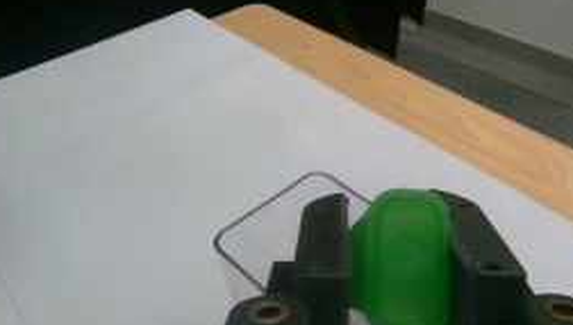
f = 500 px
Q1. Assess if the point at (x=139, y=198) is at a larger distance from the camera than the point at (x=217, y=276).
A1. yes

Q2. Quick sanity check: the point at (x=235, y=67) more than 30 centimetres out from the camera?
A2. yes

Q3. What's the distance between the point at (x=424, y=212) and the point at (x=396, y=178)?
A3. Just about 27.9 centimetres.

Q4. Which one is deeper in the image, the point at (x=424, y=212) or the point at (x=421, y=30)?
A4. It would be the point at (x=421, y=30).

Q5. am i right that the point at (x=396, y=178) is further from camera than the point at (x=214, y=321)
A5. yes

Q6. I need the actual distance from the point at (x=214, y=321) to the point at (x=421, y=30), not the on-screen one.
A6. approx 177.1 centimetres

